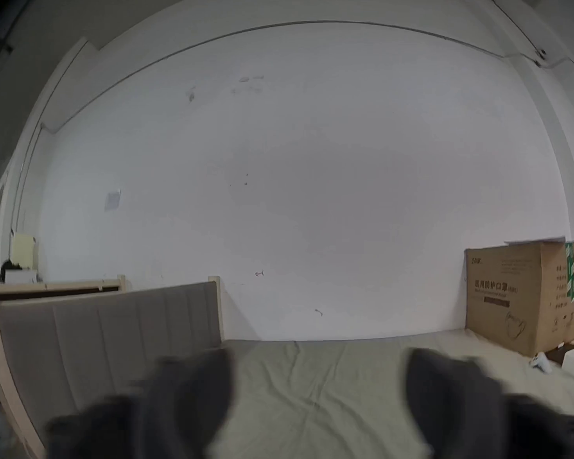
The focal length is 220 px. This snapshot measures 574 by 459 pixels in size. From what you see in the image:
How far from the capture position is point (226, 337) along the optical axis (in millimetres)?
1241

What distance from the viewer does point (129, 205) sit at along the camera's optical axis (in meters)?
1.552

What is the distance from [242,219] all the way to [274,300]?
0.519m

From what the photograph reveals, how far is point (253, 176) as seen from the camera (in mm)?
1377

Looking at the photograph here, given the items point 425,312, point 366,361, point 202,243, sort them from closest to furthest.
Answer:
point 366,361
point 425,312
point 202,243

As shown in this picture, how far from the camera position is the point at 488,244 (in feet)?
3.398

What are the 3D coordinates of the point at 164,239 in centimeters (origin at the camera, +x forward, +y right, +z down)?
(143.2, -86.9, 4.9)

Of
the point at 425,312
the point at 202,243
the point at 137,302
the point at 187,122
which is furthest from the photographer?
the point at 187,122

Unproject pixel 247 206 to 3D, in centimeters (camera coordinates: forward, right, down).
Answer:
(135.3, -24.3, -14.4)

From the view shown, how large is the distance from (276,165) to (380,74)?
1096 millimetres

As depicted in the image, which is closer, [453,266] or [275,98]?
[453,266]

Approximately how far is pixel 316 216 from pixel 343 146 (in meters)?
0.481

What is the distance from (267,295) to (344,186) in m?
0.776

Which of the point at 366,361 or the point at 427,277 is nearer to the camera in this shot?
the point at 366,361

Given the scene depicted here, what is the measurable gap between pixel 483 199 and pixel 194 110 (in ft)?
7.352

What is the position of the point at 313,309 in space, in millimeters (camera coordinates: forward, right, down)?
(1182, 140, 446)

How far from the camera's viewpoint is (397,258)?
114.3 cm

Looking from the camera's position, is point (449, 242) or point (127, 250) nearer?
point (449, 242)

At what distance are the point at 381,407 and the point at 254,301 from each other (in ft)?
3.016

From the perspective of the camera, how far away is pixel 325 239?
1.236m

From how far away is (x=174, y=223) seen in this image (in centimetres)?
143.5

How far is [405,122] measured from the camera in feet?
4.143

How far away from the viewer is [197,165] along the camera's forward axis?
1475mm
